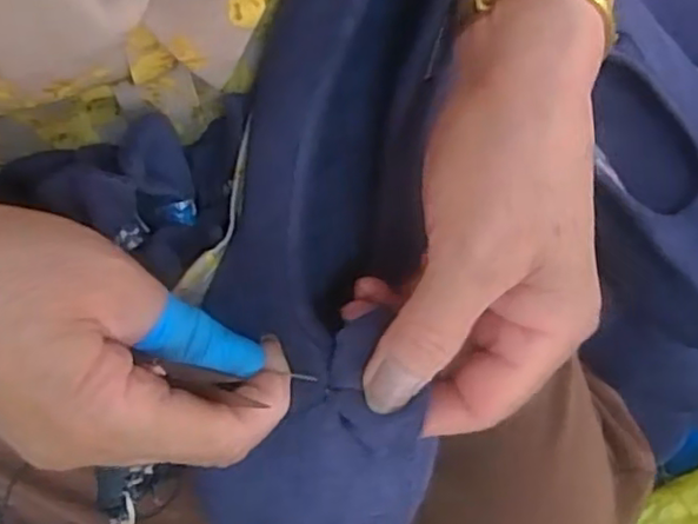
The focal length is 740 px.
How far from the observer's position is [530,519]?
295mm

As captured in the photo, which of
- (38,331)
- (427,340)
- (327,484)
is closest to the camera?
(38,331)

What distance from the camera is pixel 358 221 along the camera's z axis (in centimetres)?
29.8

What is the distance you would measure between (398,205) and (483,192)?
0.233 feet

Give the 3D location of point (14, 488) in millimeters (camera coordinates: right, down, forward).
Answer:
(-128, 87, 279)

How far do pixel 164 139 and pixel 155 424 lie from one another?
0.12 metres

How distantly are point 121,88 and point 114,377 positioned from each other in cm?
12.1

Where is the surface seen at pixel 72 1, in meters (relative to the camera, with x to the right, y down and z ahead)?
(-0.074, -0.069, 0.198)

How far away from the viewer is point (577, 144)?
0.760ft

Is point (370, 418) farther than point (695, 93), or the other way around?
point (695, 93)

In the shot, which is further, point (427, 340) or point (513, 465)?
point (513, 465)

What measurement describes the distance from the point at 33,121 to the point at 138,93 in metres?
0.04

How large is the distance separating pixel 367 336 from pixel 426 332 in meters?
0.03

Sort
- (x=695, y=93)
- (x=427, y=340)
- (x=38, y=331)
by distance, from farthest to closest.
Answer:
(x=695, y=93), (x=427, y=340), (x=38, y=331)

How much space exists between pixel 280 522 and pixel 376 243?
11.1cm

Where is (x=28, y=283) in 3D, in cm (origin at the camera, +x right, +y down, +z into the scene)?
(-9.0, 0.6, 20.7)

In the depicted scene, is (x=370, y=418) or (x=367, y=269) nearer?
(x=370, y=418)

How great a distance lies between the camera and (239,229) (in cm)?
28.4

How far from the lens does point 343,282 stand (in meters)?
0.29

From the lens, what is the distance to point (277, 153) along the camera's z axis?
0.28m

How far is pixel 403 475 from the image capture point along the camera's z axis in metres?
0.28

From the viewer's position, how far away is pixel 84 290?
215 millimetres

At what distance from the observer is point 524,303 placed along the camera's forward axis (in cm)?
23.2
